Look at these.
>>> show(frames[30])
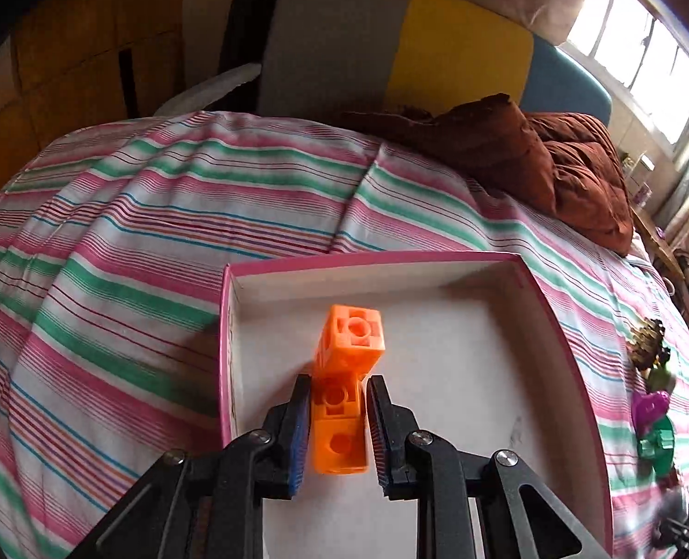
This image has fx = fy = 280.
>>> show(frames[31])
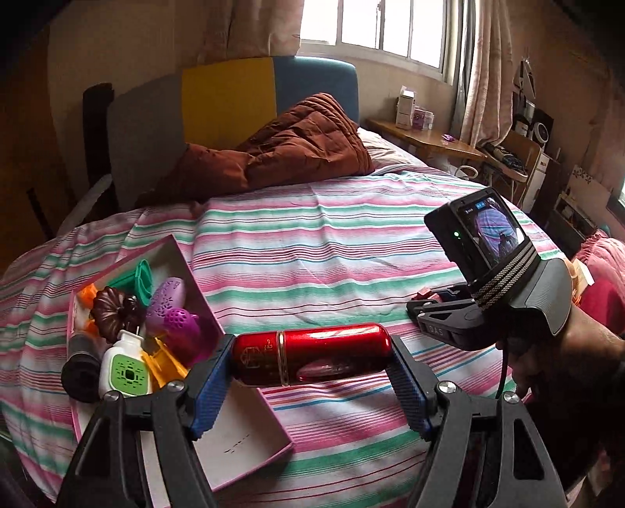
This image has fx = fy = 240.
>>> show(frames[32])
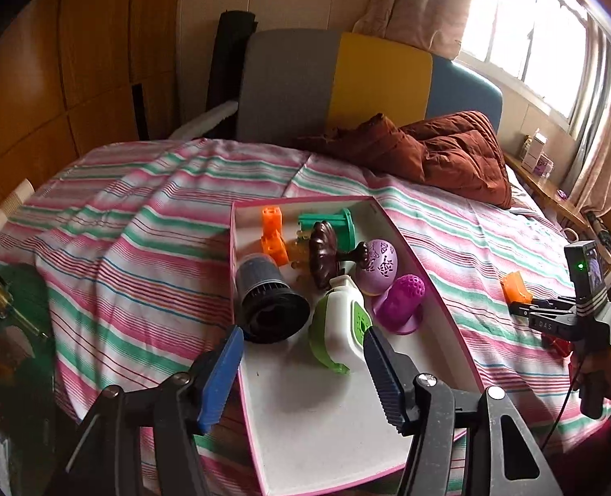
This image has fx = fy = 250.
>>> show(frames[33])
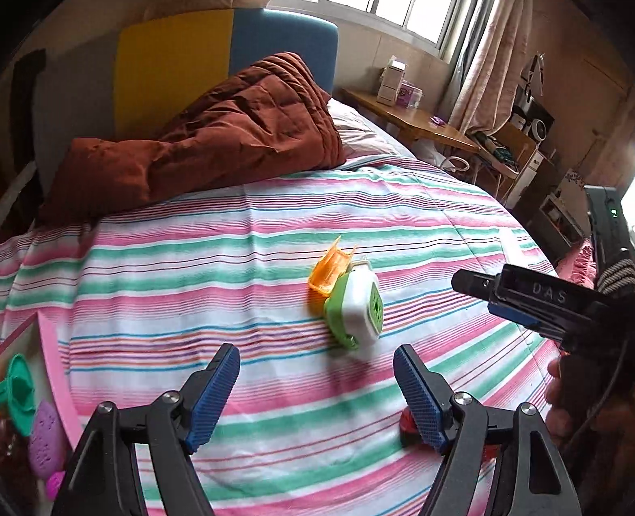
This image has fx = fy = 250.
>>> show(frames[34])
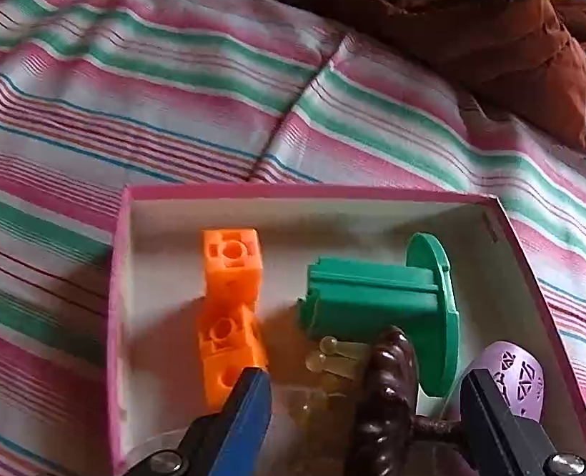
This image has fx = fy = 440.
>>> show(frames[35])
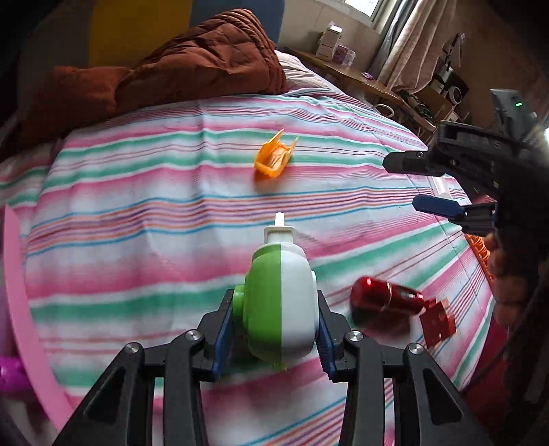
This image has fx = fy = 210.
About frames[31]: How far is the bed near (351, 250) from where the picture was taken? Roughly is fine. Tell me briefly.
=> Approximately 331 millimeters.
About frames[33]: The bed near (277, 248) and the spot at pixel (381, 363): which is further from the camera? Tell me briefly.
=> I'd go with the bed near (277, 248).
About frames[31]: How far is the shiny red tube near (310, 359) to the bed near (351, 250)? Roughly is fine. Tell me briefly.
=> That's roughly 249 millimeters.
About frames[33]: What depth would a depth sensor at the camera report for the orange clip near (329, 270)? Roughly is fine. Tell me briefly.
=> Looks like 237 millimeters.
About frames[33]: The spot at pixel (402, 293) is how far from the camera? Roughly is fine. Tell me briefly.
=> Somewhere near 256 millimeters.
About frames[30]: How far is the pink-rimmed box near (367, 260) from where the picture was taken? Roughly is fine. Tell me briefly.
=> I'd estimate 148 millimeters.
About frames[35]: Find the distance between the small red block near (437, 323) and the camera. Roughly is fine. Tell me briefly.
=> 139 millimeters, roughly.
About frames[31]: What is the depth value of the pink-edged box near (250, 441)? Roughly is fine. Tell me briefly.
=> 151 millimeters or so.
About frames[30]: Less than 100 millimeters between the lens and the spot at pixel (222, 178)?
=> no
